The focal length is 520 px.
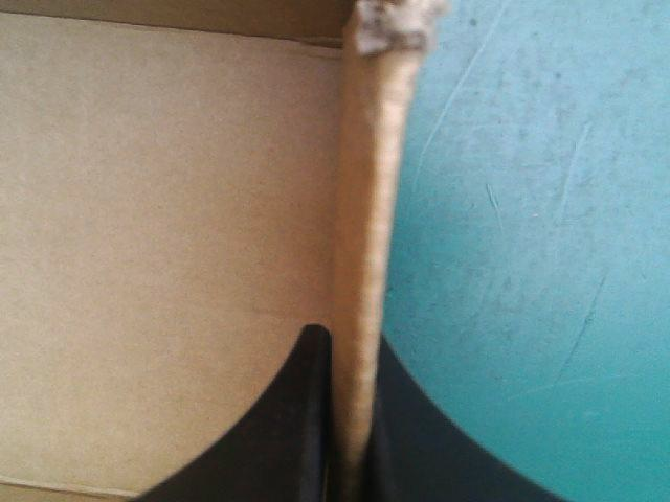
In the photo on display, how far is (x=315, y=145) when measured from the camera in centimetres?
16.8

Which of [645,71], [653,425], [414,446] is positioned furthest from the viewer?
[653,425]

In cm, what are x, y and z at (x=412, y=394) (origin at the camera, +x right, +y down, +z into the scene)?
(1.3, 2.8, 8.8)

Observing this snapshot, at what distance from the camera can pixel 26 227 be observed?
0.585 feet

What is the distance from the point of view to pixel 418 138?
0.170 meters

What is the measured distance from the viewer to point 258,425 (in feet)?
0.256

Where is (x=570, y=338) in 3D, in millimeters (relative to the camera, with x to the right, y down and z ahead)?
(82, 39, 181)

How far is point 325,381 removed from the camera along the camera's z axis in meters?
0.093

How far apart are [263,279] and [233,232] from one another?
0.062 ft

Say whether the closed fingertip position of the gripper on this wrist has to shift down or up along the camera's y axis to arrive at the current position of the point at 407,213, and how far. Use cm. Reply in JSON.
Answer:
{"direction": "up", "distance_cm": 3.7}

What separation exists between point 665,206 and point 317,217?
0.371 feet

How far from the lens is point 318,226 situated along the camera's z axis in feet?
0.569

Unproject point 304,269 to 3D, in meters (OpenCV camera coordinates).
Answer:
(-0.010, 0.015, 0.176)

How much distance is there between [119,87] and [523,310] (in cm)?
15.4

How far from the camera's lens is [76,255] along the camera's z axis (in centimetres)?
17.9

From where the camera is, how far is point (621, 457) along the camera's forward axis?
0.189 metres

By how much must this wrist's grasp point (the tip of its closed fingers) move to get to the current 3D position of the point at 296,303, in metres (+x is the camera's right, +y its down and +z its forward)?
(-0.014, -0.005, 0.057)

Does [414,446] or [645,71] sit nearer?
[414,446]

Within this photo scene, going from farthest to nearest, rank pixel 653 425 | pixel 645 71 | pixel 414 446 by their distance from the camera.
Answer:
pixel 653 425 → pixel 645 71 → pixel 414 446

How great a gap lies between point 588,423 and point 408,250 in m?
0.091

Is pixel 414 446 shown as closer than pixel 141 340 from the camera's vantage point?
Yes

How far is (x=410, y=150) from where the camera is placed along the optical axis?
0.171 metres

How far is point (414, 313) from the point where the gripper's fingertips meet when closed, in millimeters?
66

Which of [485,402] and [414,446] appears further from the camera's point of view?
[485,402]

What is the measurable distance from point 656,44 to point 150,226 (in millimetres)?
171

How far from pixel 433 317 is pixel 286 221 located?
0.203 ft

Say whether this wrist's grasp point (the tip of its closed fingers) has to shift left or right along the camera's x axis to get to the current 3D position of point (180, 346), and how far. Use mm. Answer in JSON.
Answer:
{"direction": "left", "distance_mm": 55}
